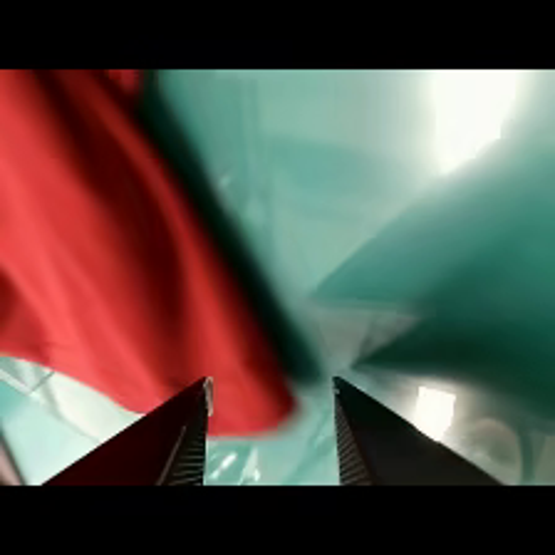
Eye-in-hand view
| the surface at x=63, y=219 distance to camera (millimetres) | 182 |
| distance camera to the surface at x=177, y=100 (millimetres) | 168 |
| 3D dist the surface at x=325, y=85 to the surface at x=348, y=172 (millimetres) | 22 |
